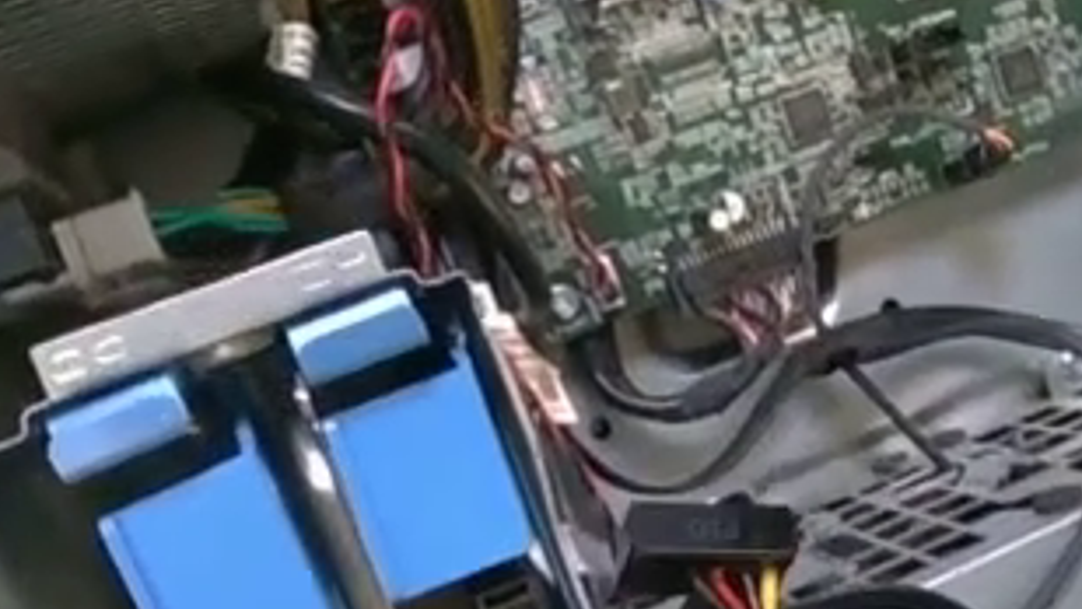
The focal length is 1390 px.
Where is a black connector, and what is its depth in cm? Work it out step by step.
Pixel: (674, 540)
Opposite edges: (623, 550), (795, 544)
Size in the image = sqrt((795 - 623)**2 + (550 - 544)**2) = 172 px
Actual size ~ 2.3 cm
Depth = focal length * actual size / size in the image = 1390 * 2.3 / 172 = 18.6 cm
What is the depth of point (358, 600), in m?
0.187
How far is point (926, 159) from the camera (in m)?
0.346
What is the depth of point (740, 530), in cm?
18.8
